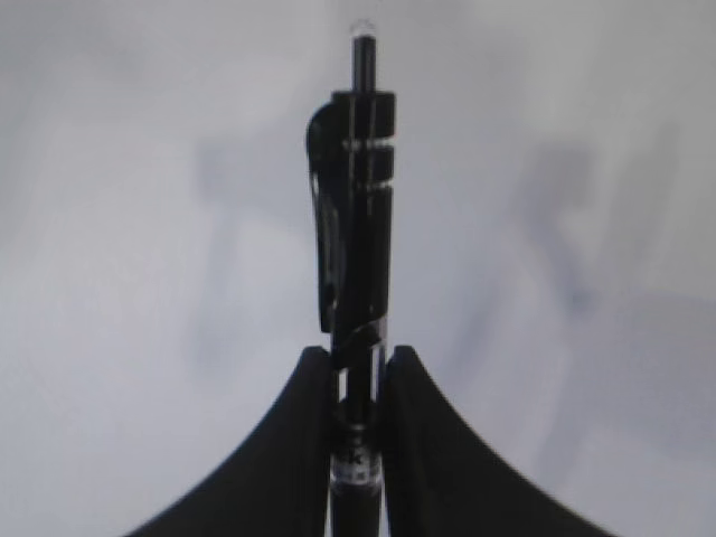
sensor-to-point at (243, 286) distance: 235mm
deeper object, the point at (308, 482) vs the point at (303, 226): the point at (303, 226)
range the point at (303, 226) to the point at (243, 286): 37mm
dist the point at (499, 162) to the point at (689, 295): 92mm
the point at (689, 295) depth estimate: 220mm
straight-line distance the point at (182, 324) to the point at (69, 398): 59mm
